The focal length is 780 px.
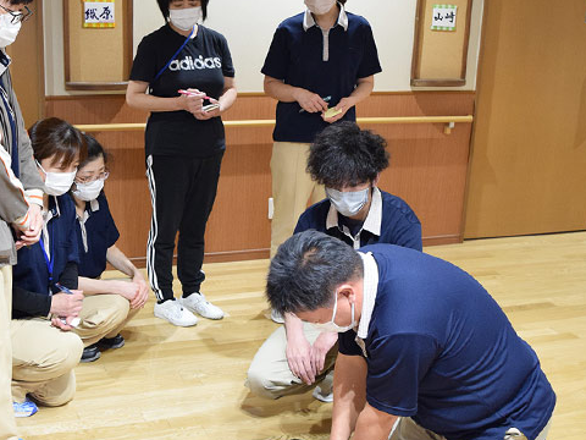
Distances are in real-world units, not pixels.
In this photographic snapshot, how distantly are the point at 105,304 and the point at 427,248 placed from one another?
96.8 inches

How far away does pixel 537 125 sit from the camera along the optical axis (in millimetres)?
5078

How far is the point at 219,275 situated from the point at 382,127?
51.4 inches

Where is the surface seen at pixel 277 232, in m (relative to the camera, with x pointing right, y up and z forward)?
(-0.07, -0.06, 3.60)

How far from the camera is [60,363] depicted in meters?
2.48

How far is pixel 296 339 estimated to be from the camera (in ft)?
7.90

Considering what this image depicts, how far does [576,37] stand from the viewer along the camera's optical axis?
5.05 metres

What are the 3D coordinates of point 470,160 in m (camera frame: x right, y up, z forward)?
(1.08, 0.36, 4.89)

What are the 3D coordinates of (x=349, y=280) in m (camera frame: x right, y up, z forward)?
(0.12, -0.13, 1.72)

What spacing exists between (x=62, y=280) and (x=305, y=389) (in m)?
0.93

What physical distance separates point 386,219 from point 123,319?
1140mm

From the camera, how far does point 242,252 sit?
4.41 m

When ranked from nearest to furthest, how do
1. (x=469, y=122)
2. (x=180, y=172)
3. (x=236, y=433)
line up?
(x=236, y=433)
(x=180, y=172)
(x=469, y=122)

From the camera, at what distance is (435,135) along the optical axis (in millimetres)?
4760

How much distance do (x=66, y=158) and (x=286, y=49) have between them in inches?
52.3

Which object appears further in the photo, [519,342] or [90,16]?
[90,16]

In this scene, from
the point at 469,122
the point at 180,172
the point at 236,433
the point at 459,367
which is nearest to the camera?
the point at 459,367

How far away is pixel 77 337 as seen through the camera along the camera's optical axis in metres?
2.57

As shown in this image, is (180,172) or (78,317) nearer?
(78,317)

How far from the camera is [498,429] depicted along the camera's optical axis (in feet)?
6.35

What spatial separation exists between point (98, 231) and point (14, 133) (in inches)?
36.2

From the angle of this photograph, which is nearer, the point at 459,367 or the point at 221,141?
the point at 459,367

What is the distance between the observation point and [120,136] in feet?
13.0
